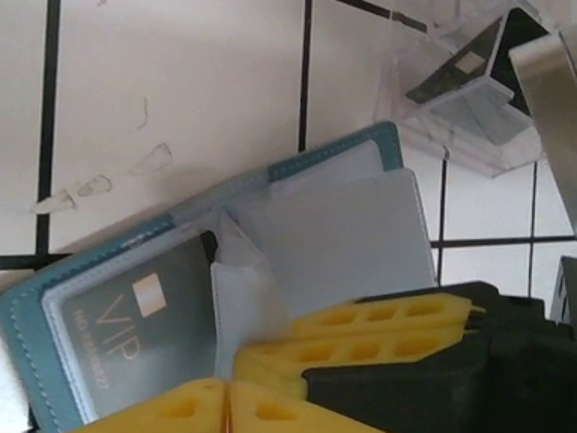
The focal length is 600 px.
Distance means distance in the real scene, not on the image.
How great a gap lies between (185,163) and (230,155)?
0.019m

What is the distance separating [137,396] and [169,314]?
0.026 meters

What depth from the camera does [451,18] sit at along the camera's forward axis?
29.1 cm

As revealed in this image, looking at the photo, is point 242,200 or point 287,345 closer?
point 287,345

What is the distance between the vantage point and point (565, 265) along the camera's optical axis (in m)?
0.172

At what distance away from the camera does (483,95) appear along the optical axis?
0.246 metres

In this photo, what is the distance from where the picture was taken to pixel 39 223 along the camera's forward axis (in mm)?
155

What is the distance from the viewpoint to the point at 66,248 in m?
0.161

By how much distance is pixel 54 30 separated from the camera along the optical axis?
154mm

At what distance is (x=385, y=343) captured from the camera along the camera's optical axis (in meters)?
0.142

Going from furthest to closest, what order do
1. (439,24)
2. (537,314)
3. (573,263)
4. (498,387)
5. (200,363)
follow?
(439,24)
(200,363)
(573,263)
(537,314)
(498,387)

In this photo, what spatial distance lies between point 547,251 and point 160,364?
0.285 meters

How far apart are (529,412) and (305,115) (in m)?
0.136

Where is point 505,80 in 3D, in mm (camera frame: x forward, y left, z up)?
(239, -84, 53)

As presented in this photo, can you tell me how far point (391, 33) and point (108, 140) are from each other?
0.145m

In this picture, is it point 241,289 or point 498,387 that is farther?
point 241,289

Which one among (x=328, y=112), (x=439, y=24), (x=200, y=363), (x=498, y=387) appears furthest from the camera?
(x=439, y=24)

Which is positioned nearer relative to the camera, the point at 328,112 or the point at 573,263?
the point at 573,263

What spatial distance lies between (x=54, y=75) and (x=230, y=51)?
0.211ft

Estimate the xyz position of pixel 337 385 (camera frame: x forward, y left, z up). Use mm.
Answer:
(129, -10, -36)

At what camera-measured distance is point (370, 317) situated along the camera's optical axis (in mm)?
163

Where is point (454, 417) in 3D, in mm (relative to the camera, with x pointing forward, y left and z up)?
(120, -32, -39)

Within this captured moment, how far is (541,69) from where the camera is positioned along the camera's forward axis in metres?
0.110
